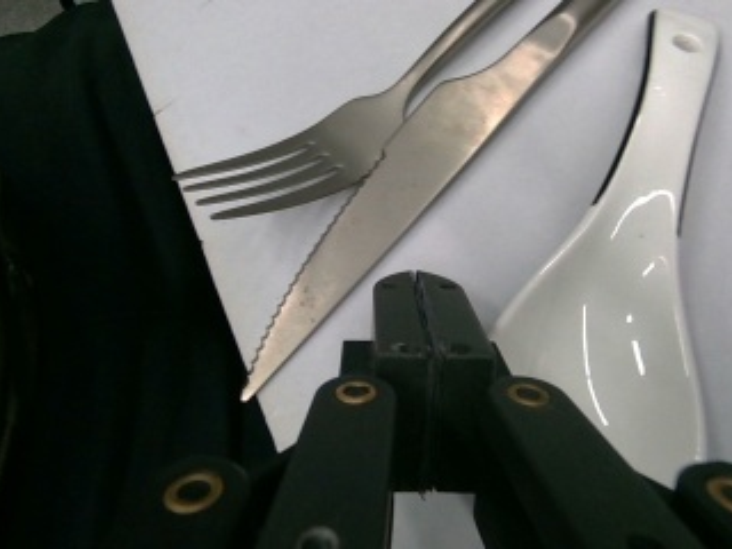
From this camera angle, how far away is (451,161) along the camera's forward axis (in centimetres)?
12.7

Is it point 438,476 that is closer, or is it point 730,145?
point 438,476

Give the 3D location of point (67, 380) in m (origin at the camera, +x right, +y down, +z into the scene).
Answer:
(-0.127, 0.045, 0.210)

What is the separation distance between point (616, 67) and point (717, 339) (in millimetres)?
73

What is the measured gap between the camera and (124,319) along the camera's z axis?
0.711 ft

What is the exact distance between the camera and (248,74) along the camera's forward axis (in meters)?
0.15

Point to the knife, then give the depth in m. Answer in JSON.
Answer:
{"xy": [417, 172], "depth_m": 0.127}

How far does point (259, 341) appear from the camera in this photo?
0.12 m

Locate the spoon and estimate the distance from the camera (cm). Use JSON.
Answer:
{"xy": [623, 275], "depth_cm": 10.6}

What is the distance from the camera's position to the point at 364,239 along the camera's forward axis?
12.4 centimetres

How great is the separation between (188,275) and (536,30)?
16.6 centimetres

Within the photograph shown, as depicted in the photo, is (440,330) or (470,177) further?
(470,177)

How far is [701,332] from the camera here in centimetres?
10.5

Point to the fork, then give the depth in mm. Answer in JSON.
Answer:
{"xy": [337, 142], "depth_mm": 134}

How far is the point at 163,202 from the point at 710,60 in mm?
207

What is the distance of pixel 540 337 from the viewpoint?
0.10 m

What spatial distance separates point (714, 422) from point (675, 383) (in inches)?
0.40

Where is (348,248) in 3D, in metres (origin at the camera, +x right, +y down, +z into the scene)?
(-0.004, -0.007, 0.124)

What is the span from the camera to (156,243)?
224 millimetres

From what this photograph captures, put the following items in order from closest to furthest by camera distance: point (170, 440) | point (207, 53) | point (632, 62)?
point (632, 62) → point (207, 53) → point (170, 440)
